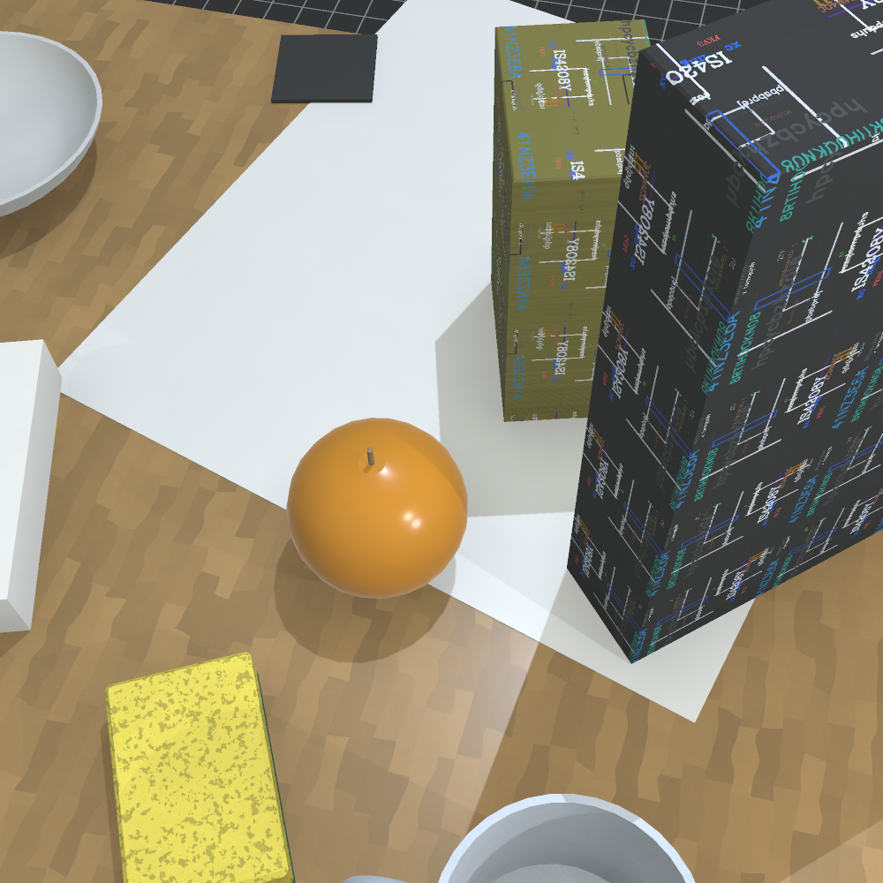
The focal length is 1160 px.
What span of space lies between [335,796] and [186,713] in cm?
7.1

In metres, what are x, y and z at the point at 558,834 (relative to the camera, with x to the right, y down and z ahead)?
(0.043, 0.145, 0.429)

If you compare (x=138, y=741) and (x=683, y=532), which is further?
(x=138, y=741)

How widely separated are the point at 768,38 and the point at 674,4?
1.968 metres

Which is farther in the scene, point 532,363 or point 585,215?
point 532,363

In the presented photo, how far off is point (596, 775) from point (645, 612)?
2.97 inches

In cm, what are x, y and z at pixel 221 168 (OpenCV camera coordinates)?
(-13.2, -16.4, 69.6)

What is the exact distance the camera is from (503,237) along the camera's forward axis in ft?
1.698

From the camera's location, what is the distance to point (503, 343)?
21.90 inches

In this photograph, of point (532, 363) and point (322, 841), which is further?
point (532, 363)

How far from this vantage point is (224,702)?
485mm

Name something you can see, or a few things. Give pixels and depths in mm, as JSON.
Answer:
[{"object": "box", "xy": [556, 204], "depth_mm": 462}]

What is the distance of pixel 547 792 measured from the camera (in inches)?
19.10

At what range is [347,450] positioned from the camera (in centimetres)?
49.4

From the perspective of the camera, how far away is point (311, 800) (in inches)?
19.12

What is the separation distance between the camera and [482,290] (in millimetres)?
637

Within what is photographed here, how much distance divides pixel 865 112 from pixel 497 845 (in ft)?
0.906

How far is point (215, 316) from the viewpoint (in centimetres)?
63.1
